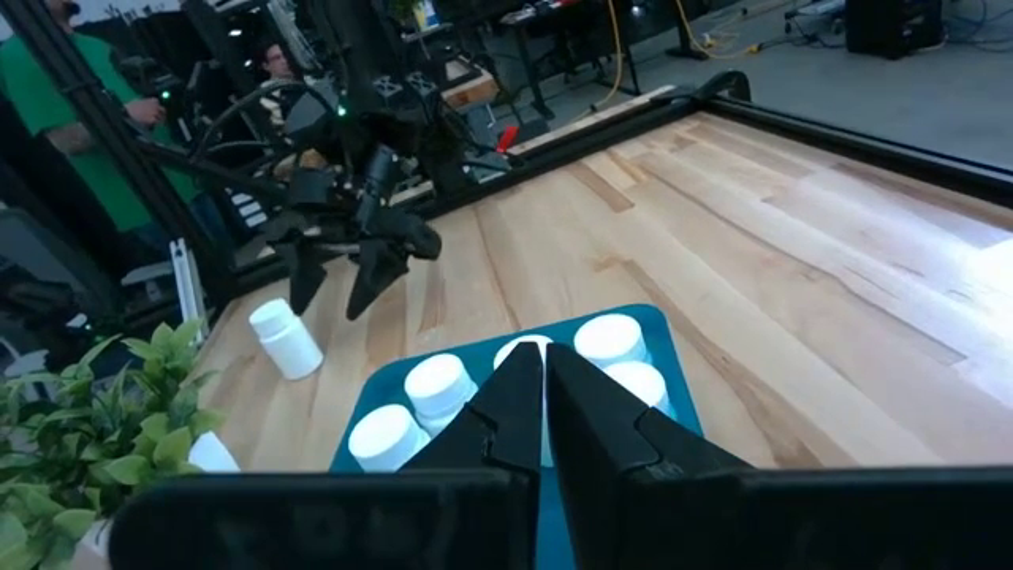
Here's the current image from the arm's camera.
width of the bottle near [287, 341]: 40 millimetres
the bottle near [287, 341] overall length: 76 millimetres
the teal basket near [385, 385] distance from viewpoint: 322 millimetres
closest between the bottle near [287, 341] and the pale round cap near [437, 380]: the pale round cap
the white cap near [388, 437] observed depth: 263 millimetres
